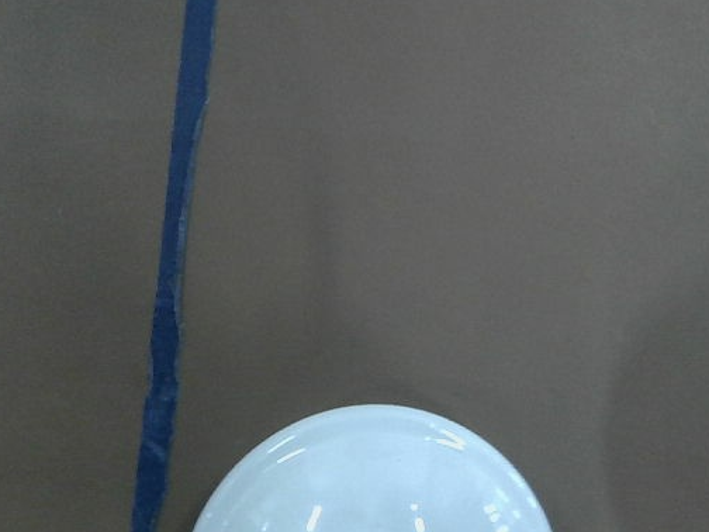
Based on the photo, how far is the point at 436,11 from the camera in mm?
209

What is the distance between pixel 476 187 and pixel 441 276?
0.098 ft

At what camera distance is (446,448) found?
0.607 feet

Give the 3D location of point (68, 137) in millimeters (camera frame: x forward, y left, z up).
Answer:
(203, 87, 39)

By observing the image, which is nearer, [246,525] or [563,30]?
[246,525]

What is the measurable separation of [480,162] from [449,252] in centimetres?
3.0

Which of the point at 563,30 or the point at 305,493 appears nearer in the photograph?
the point at 305,493

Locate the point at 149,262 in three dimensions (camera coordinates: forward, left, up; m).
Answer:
(0.200, 0.062, 0.001)

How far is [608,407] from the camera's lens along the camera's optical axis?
0.648ft

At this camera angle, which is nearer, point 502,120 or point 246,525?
point 246,525

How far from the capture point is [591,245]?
203 mm

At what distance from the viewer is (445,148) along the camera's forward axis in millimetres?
205

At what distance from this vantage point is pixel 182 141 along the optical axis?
204 mm

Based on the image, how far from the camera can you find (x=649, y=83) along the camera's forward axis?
0.21 m

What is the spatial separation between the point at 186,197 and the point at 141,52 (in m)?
0.05

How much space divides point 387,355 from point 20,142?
0.13 metres

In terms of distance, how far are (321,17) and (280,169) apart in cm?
5.0

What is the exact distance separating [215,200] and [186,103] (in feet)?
0.10

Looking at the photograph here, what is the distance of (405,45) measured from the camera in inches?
8.18

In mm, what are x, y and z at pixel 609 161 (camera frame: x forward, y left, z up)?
(205, -80, 33)

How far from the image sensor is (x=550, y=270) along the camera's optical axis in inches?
7.94
